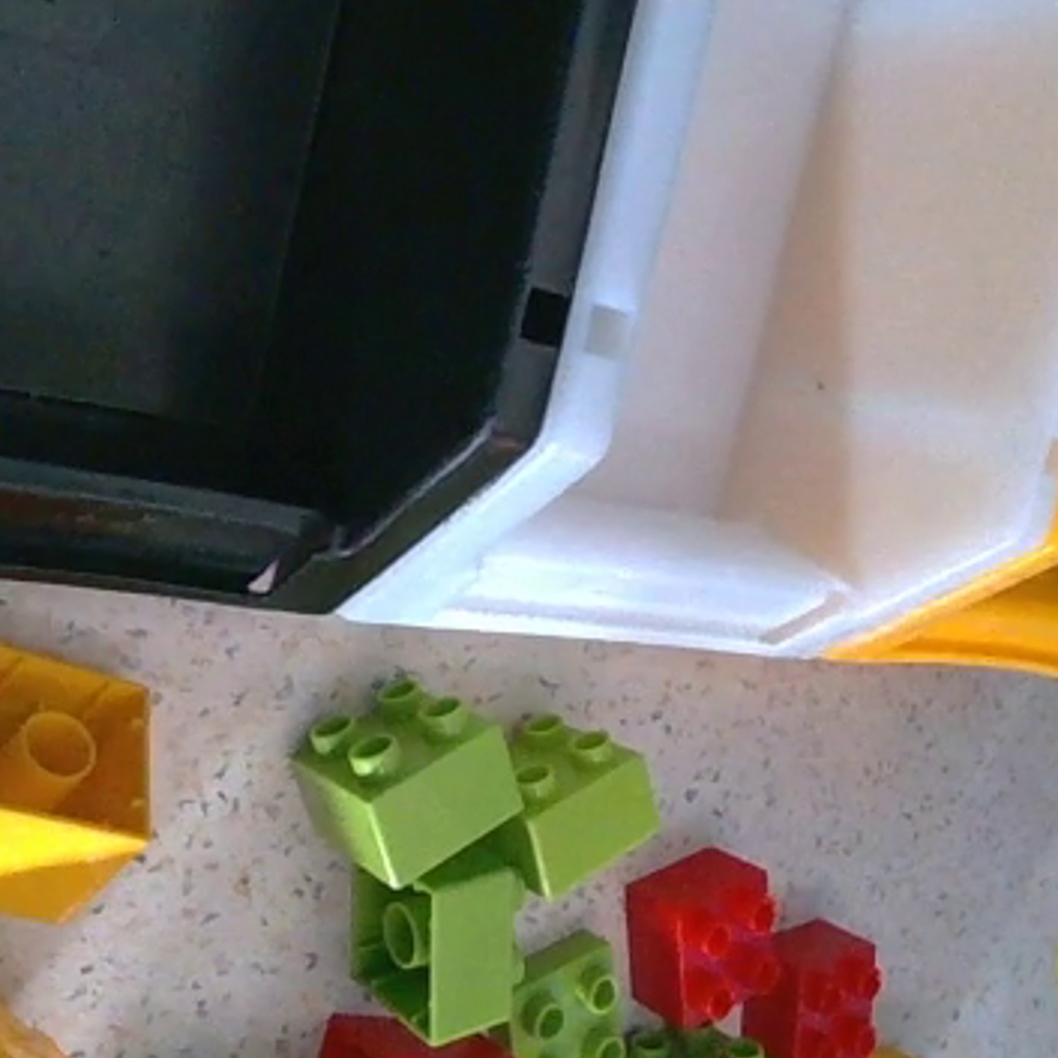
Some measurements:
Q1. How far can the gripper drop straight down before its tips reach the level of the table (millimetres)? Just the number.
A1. 136

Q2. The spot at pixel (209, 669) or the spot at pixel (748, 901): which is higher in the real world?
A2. spot at pixel (748, 901)

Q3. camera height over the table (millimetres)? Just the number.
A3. 209

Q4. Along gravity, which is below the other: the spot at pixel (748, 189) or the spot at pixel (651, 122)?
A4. spot at pixel (748, 189)

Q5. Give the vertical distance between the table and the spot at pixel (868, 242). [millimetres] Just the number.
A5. 43

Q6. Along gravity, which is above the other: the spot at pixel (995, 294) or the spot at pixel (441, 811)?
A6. spot at pixel (995, 294)

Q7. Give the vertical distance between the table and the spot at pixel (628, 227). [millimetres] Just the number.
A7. 85

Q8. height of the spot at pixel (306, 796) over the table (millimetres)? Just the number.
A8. 0

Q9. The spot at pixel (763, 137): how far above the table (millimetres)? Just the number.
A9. 18

